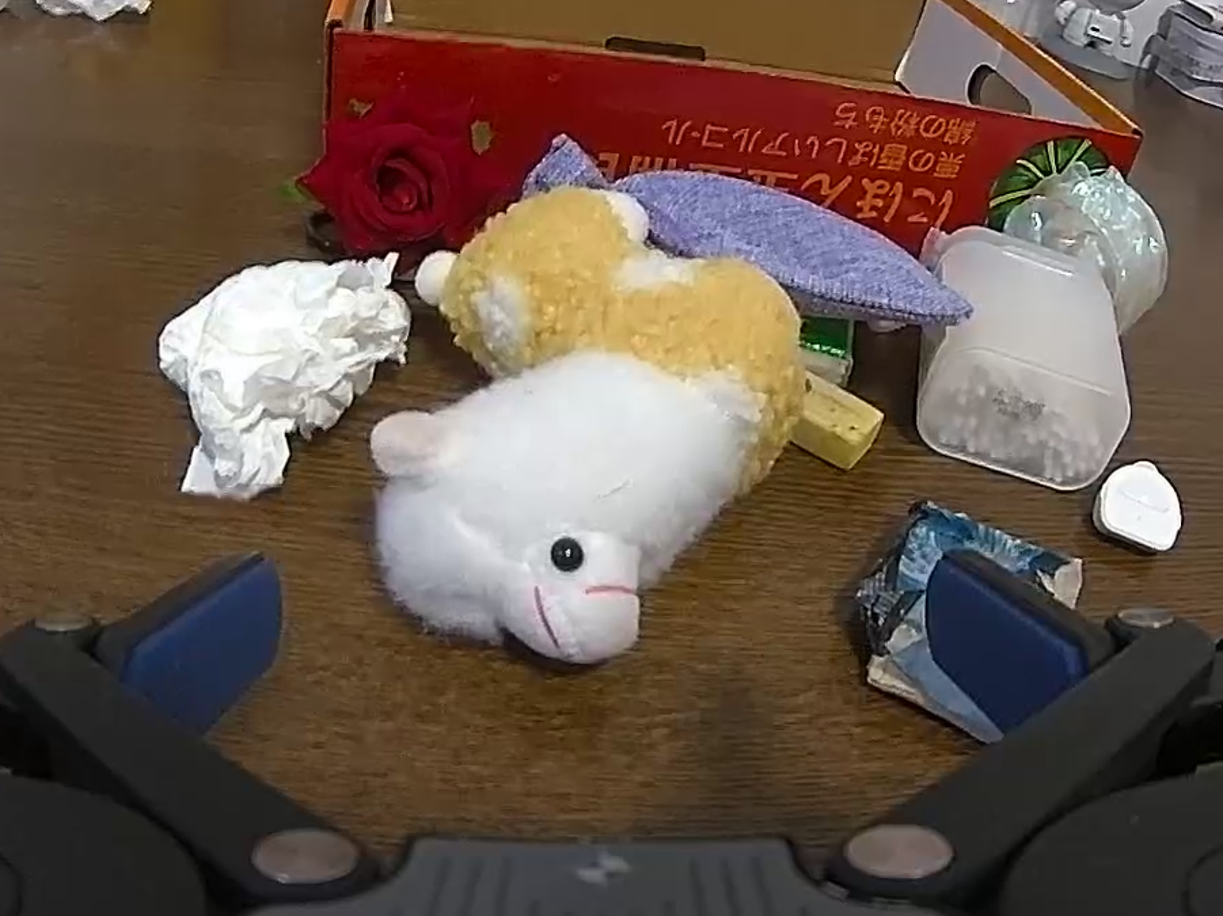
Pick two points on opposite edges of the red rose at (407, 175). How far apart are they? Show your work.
Real span ≈ 5.3 cm
Edge pixels: (333, 222), (476, 132)
Apparent span = √((476 - 333)² + (222 - 132)²) = 169 px
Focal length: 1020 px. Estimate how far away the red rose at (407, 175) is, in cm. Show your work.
Distance from the camera = focal length × real span / apparent span = 1020 × 5.3 / 169 = 32.0 cm
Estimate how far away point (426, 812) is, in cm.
17.8
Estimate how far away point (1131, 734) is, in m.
0.072
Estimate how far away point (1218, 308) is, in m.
0.433
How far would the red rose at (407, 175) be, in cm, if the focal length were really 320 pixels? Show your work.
Distance from the camera = focal length × real span / apparent span = 320 × 5.3 / 169 = 10.0 cm
